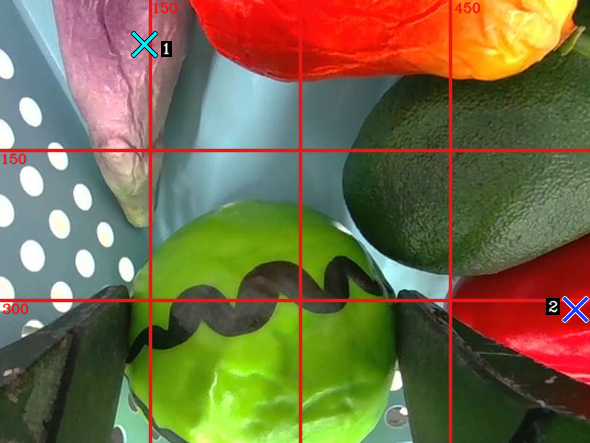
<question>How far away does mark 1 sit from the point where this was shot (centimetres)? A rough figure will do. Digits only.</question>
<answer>12</answer>
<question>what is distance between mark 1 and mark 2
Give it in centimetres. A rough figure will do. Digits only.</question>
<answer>12</answer>
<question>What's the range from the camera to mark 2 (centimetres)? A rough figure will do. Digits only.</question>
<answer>13</answer>
